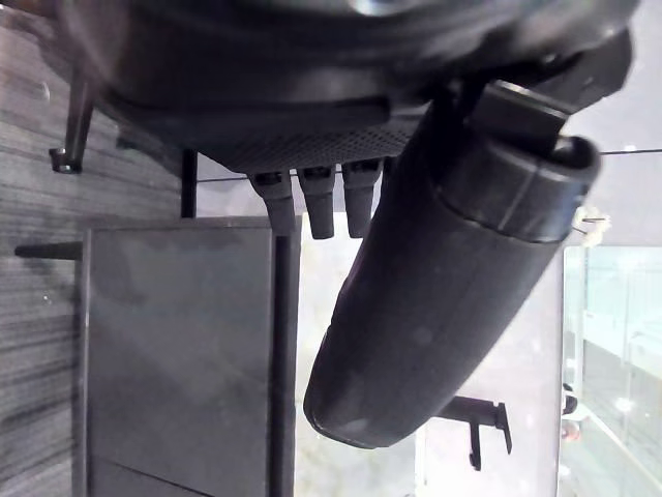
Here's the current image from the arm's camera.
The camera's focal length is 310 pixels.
Depth comparison between pixel (256, 337) and pixel (256, 158): which is farther?
pixel (256, 337)

By what amount is pixel (259, 221) deeper than pixel (408, 236)?
0.363 m

i need the depth for pixel (14, 266)
0.679 m

